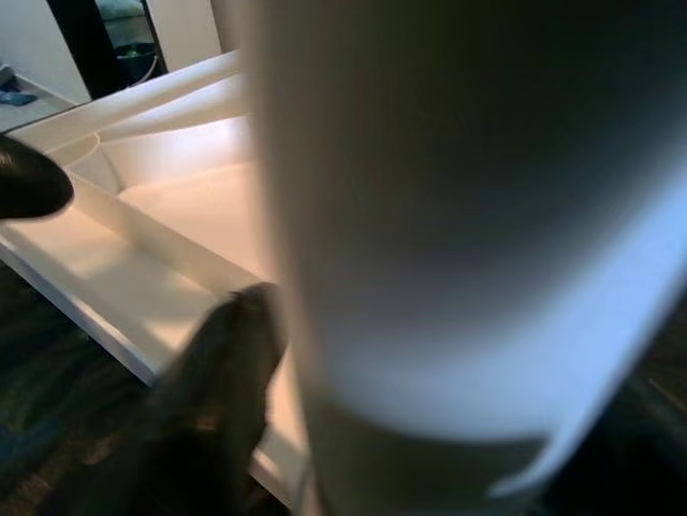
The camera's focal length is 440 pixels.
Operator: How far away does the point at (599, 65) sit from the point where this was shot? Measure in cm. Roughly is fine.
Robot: 7 cm
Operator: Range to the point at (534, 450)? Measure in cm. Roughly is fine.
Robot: 6 cm
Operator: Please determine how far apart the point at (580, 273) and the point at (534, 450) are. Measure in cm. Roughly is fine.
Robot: 3 cm
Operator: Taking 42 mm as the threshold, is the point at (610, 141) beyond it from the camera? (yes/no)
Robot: yes
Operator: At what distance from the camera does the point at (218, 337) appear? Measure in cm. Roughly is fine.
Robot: 7 cm
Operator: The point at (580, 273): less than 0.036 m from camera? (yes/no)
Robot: no
